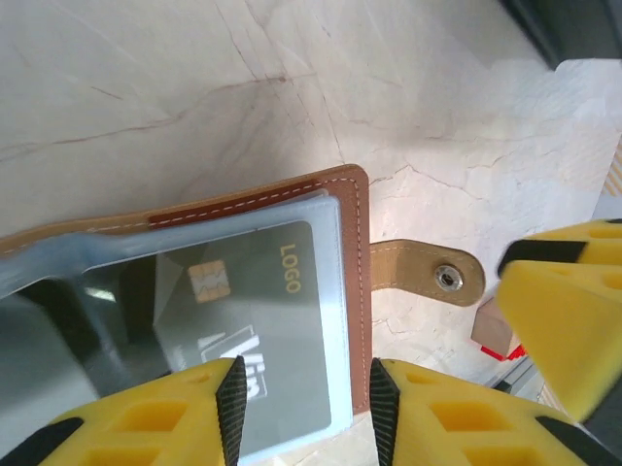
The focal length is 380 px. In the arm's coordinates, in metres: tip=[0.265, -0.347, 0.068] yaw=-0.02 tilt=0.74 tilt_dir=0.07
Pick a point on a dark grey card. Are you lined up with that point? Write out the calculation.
Dark grey card: at (261, 290)
Going straight down, the gripper lands at: (259, 339)
Gap right in the picture ≈ 0.001 m
Gap up in the picture ≈ 0.016 m
Picture right, in the arm's axes = (cos(yaw), sin(yaw)) = (cos(-0.02), sin(-0.02)) = (1.000, -0.020)
Picture up, in the arm's axes = (-sin(yaw), cos(yaw)) = (0.020, 1.000)
Move = gap right × picture right + gap up × picture up = 0.001 × (1.000, -0.020) + 0.016 × (0.020, 1.000) = (0.001, 0.016) m
Target = tip + move = (0.265, -0.347) + (0.001, 0.016) = (0.266, -0.331) m
Distance to move = √(0.001² + 0.016²) = 0.016 m
Lined up (within 0.02 m)? 0.016 < 0.02, so yes
